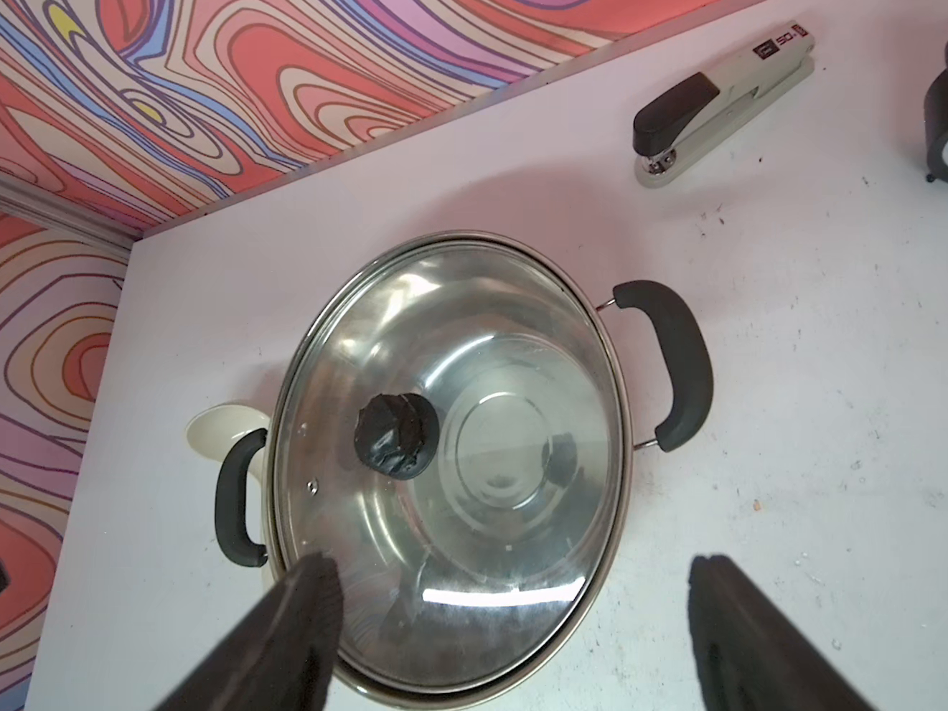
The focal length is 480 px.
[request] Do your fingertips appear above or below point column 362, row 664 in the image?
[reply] above
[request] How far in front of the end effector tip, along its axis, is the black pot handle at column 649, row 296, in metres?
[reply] 0.177 metres
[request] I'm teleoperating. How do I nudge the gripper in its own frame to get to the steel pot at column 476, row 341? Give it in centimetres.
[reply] 4.3 centimetres left, 12.1 centimetres down, 29.8 centimetres forward
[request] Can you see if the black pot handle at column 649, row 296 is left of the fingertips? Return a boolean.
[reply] false
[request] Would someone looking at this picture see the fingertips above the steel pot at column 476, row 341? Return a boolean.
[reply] false
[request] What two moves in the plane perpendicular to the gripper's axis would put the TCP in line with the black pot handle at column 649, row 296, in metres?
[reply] 0.067 metres right, 0.024 metres down
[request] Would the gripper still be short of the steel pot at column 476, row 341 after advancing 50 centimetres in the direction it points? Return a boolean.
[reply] false
